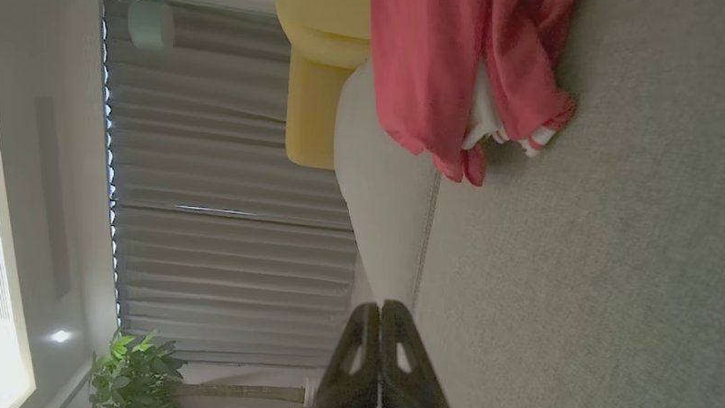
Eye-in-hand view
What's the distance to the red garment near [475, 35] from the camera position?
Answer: 0.23 meters
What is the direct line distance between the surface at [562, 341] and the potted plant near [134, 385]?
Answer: 3.76 meters
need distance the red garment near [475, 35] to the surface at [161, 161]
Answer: 3.82 meters
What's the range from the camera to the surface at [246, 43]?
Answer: 3.56 meters
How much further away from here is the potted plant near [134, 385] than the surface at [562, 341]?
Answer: 3.04 meters
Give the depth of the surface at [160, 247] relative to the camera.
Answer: 3.81 meters
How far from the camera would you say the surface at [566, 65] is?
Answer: 0.22 meters
